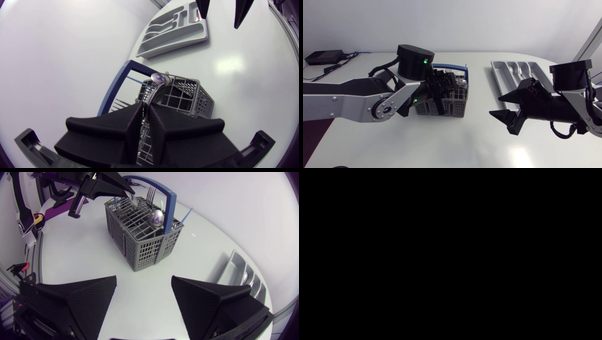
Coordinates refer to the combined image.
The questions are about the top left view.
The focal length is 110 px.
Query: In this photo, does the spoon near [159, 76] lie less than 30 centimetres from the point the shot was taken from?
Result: yep
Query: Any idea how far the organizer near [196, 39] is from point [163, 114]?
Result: 31.4 centimetres
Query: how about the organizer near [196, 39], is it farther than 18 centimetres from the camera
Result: yep
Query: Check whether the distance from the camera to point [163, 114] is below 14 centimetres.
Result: yep
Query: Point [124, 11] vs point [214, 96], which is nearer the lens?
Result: point [214, 96]
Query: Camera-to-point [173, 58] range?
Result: 39.4 centimetres
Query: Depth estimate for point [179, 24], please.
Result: 39.6 centimetres
